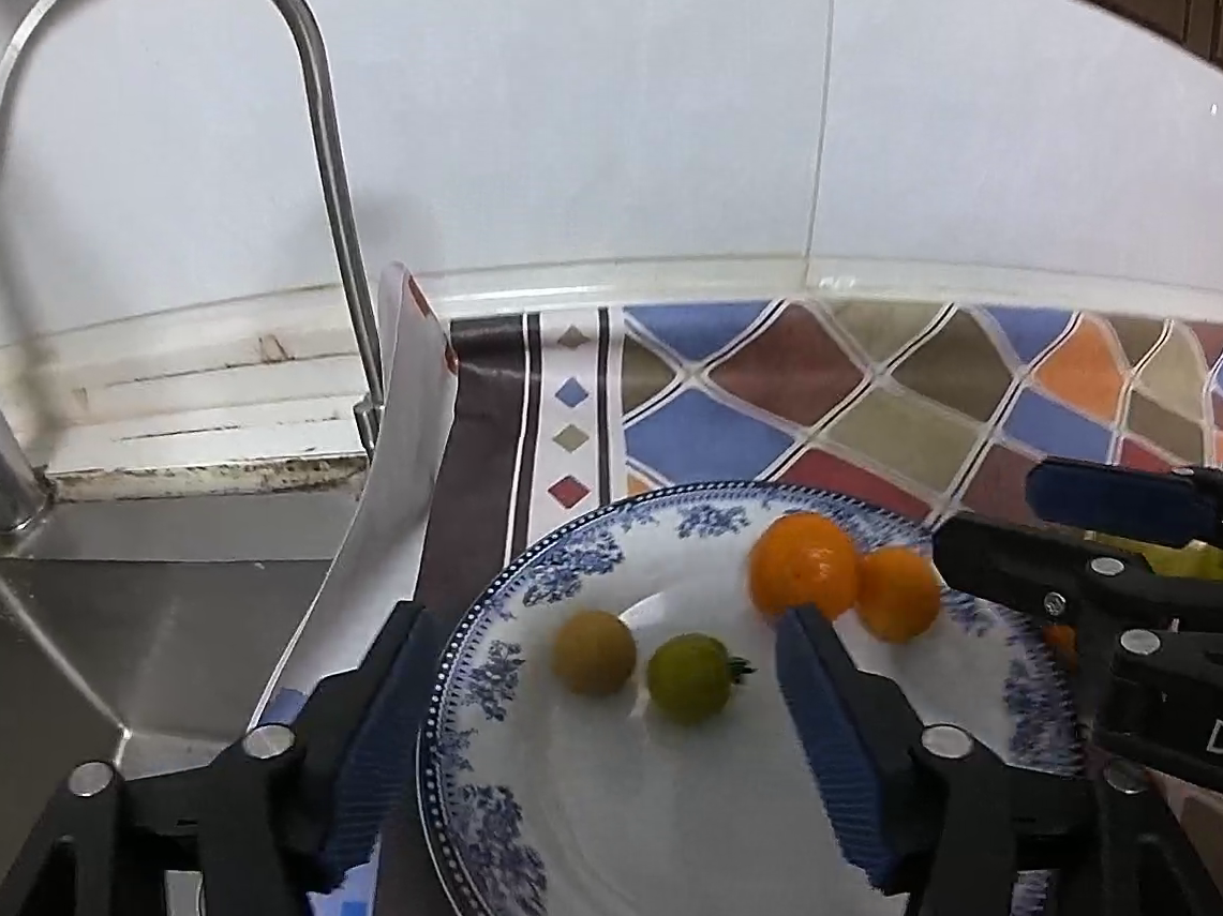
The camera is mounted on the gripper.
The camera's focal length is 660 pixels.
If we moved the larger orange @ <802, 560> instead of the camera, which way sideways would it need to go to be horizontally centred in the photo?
Left.
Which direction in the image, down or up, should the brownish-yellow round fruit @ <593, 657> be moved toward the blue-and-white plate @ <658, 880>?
Down.
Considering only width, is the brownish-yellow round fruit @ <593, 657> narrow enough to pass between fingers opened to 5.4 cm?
Yes.
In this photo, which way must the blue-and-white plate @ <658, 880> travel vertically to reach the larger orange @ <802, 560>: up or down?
Up.
